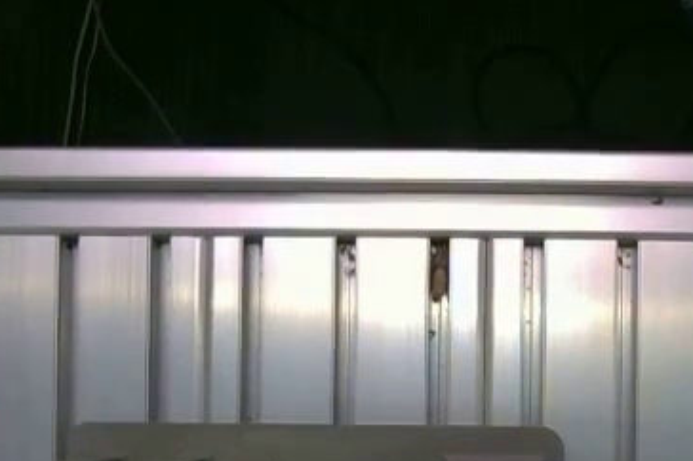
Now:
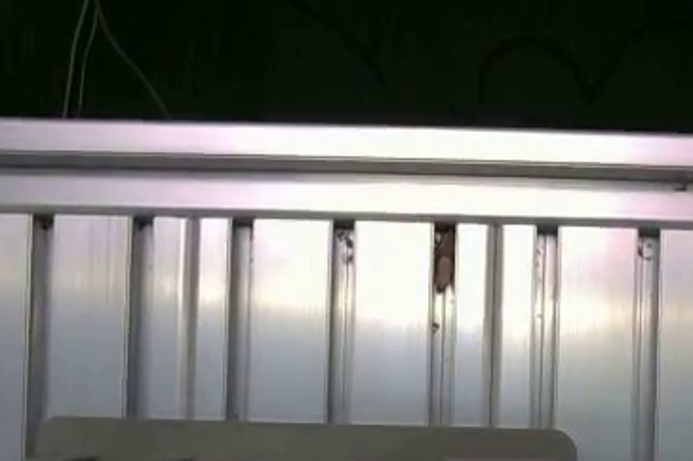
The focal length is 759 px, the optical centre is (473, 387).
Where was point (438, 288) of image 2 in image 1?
[434, 298]
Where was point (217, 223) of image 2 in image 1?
[230, 241]
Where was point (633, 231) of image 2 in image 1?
[612, 242]
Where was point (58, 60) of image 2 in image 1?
[60, 73]
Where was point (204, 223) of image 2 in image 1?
[217, 242]
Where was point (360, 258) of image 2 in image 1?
[362, 271]
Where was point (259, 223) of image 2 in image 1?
[268, 241]
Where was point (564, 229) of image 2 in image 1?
[549, 242]
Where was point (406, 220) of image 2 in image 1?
[403, 235]
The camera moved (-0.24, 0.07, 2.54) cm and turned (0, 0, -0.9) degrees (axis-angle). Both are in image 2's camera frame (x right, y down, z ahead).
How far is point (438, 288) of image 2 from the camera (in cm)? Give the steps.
Same point in image 1: (434, 298)
Lens distortion: small
With the camera's turn undone = (434, 298) rotated by (0, 0, 0.9) degrees = (435, 297)
Shift in y = 297 - 288 = 9 px, too small to triangulate
Depth ≈ 30.0 cm
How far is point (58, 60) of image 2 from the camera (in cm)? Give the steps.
Same point in image 1: (60, 73)
Lens distortion: small
With the camera's turn undone = (60, 73) rotated by (0, 0, 0.9) degrees = (65, 67)
Shift in x = 65 - 58 = 7 px, too small to triangulate
Depth ≈ 114.0 cm
